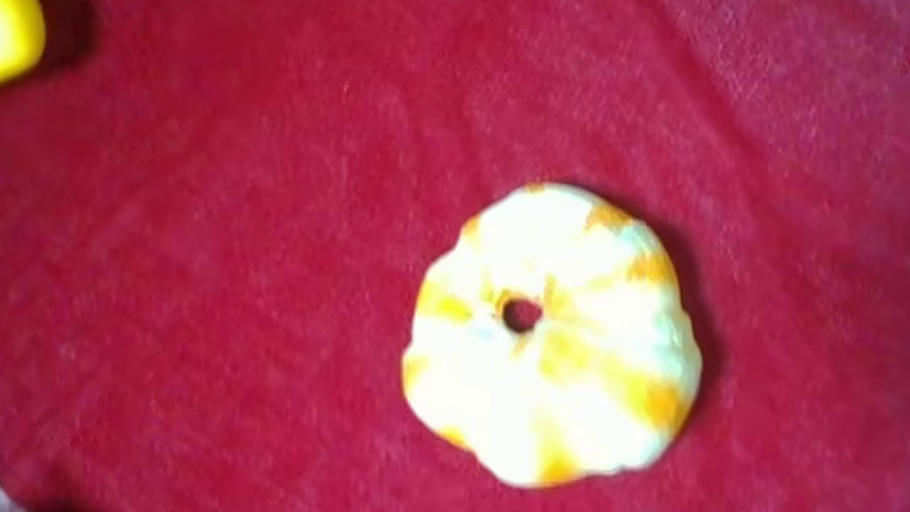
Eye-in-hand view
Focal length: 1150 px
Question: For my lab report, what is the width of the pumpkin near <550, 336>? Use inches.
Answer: Somewhere near 4.4 in.

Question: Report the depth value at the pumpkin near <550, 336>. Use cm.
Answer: It's 40.7 cm away.

